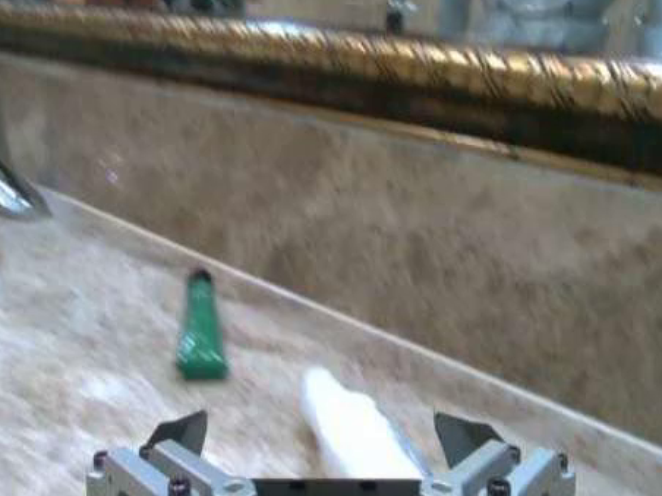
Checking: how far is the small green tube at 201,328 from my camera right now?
34.2 centimeters
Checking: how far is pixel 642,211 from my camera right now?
30.9 centimeters
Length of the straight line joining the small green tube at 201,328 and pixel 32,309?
14.5 centimeters
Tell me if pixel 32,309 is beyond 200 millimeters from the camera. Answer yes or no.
yes
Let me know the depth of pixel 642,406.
32.4 centimeters
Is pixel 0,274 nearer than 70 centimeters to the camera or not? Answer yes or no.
yes
